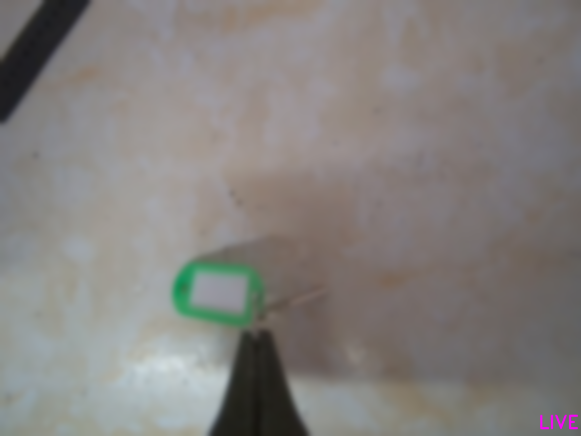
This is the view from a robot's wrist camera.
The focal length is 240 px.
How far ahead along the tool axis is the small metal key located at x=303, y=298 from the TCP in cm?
2.3 cm.
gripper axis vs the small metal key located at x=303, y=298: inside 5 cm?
Yes.
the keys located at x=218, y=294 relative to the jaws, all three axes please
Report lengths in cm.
Approximately 1.4 cm to the left, 1.5 cm up and 1.3 cm forward.
